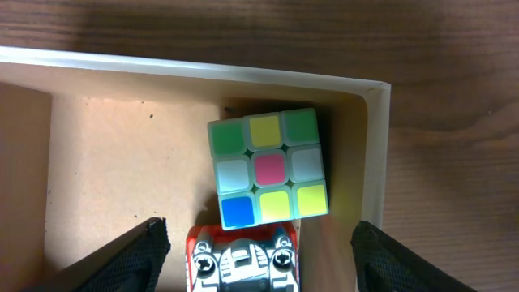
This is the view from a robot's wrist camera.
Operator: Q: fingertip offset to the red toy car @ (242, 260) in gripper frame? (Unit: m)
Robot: left 0.007m; down 0.039m; forward 0.026m
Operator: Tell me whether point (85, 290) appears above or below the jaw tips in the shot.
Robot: below
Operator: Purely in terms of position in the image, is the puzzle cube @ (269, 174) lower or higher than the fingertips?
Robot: higher
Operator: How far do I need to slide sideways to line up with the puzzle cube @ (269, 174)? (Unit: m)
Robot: right 0.006m
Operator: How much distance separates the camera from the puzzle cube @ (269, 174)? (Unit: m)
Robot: 0.134m
